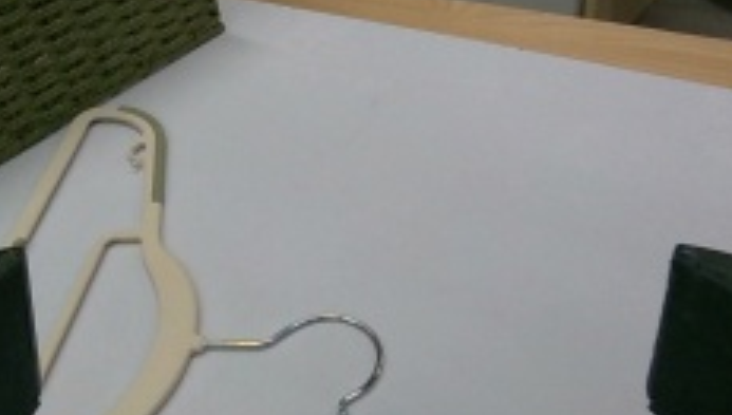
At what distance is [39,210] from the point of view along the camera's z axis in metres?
0.380

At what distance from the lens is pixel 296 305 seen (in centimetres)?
30.6

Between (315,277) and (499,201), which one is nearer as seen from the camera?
(315,277)

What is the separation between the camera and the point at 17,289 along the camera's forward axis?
84 mm

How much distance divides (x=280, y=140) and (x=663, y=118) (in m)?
0.210

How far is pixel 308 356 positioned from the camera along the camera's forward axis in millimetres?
283

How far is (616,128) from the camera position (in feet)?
1.265

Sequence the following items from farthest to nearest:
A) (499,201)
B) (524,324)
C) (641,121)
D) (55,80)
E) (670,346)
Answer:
(55,80), (641,121), (499,201), (524,324), (670,346)

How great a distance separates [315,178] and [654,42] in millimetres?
264

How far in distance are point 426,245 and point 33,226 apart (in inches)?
8.60

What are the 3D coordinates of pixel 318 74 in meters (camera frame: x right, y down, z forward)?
(-0.034, -0.090, 0.472)

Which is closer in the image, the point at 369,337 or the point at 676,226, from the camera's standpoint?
the point at 369,337

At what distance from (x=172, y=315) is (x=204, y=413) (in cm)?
5.7

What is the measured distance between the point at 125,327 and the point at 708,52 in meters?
0.400

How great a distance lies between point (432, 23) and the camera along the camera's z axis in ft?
1.825

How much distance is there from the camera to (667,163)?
358 mm

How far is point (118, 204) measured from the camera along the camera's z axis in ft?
1.245

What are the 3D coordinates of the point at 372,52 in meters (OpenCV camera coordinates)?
(0.003, -0.108, 0.490)

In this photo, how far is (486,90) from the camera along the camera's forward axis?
0.432 meters

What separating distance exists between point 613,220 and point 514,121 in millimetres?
94

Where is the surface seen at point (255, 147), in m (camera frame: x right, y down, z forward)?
(-0.068, -0.036, 0.411)

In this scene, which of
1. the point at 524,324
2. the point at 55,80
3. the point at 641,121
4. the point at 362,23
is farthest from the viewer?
the point at 362,23

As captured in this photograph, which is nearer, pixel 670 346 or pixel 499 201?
pixel 670 346
